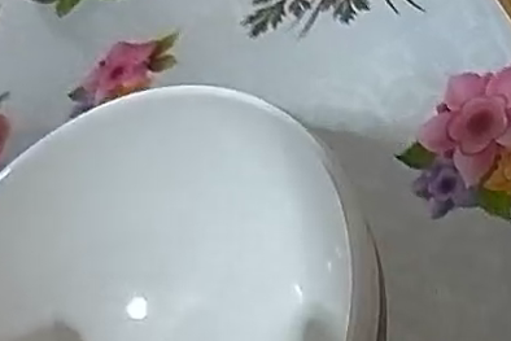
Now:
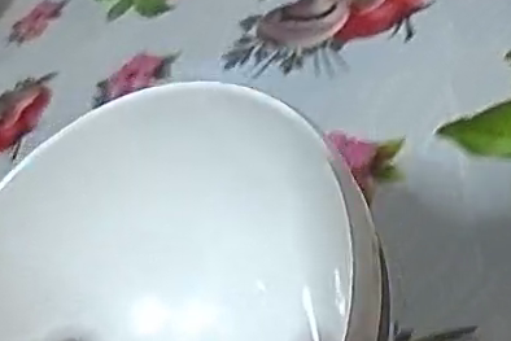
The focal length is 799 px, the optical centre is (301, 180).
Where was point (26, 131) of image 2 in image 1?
out of view
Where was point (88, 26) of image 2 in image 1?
out of view
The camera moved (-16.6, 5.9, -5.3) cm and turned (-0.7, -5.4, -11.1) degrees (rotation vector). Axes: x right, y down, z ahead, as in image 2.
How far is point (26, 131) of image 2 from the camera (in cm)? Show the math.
Same point in image 1: out of view, so can't triangulate
Estimated depth ≈ 48.0 cm
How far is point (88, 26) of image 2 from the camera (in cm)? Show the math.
Same point in image 1: out of view, so can't triangulate
Estimated depth ≈ 54.8 cm
